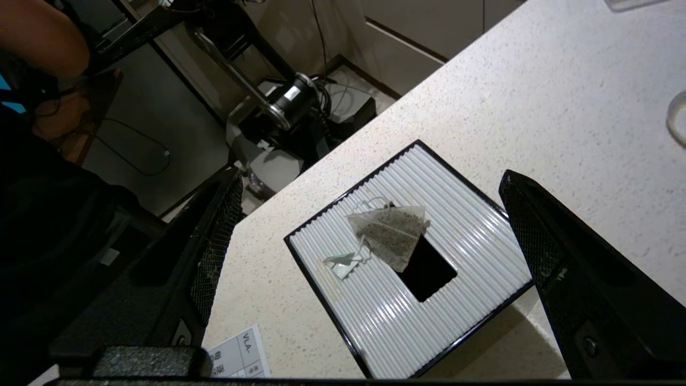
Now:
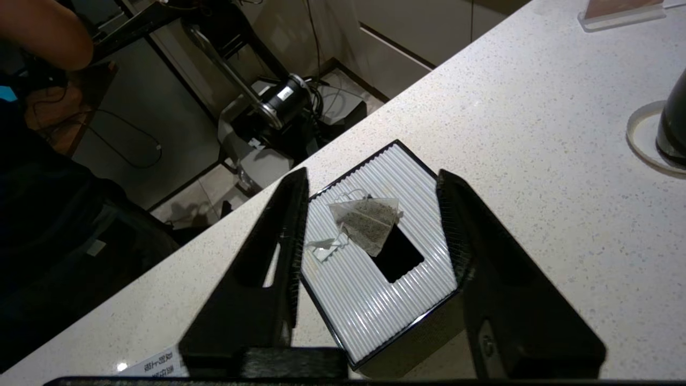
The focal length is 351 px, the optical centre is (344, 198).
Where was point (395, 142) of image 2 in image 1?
[416, 143]
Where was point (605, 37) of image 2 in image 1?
[636, 17]
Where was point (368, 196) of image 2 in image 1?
[391, 204]
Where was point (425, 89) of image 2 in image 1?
[440, 83]
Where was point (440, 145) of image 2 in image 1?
[460, 141]
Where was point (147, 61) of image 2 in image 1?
[153, 67]
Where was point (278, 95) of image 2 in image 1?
[285, 95]
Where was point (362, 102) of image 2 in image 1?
[371, 98]
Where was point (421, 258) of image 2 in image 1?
[454, 273]
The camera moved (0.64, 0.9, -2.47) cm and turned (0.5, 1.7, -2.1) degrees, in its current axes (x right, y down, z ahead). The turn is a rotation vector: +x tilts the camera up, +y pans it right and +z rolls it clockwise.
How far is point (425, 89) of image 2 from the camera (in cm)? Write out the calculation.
Same point in image 1: (440, 83)
Lens distortion: small
Corrected for the turn = (440, 83) rotated by (-0.5, -1.7, 2.1) degrees = (433, 91)
Disparity in x = 433 - 425 = 8 px, too small to triangulate
Estimated depth: about 53.5 cm
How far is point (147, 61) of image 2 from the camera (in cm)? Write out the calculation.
Same point in image 1: (153, 67)
Lens distortion: small
Corrected for the turn = (153, 67) rotated by (-0.5, -1.7, 2.1) degrees = (145, 61)
Disparity in x = 145 - 147 = -2 px, too small to triangulate
Estimated depth: about 137.1 cm
